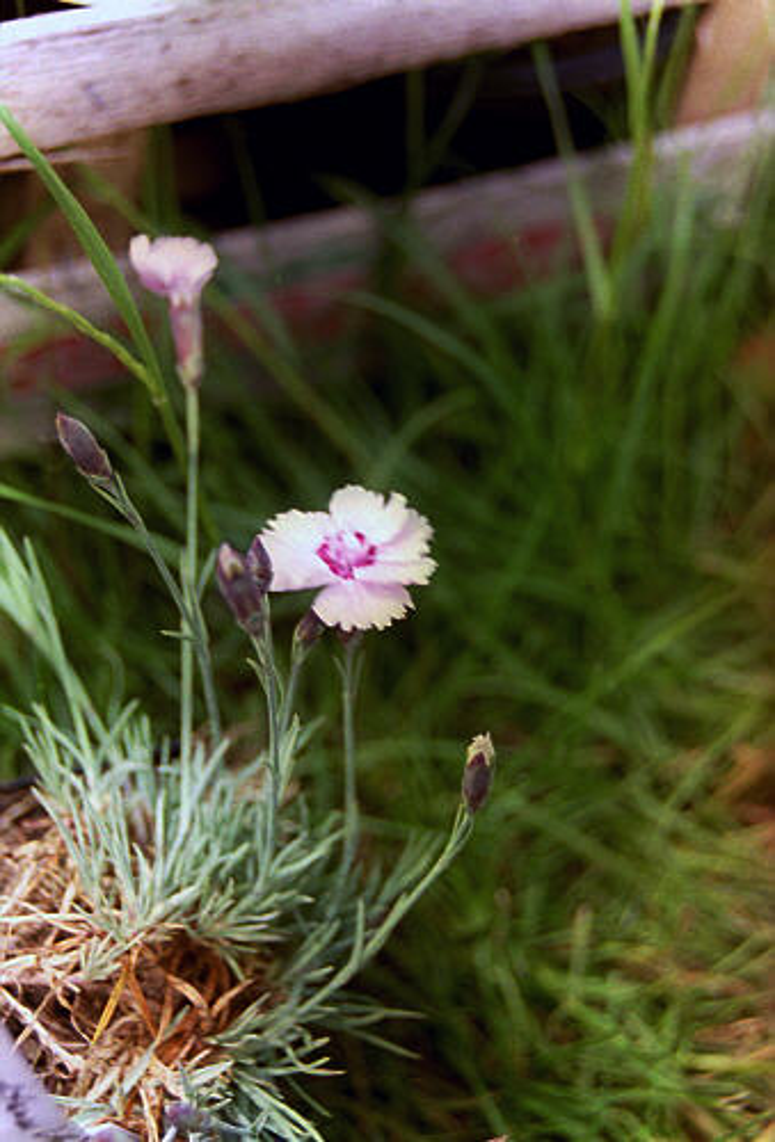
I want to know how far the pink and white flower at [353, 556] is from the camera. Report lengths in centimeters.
32.5
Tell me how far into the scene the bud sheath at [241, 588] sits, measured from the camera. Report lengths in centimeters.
30.7
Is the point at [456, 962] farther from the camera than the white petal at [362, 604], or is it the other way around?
point at [456, 962]
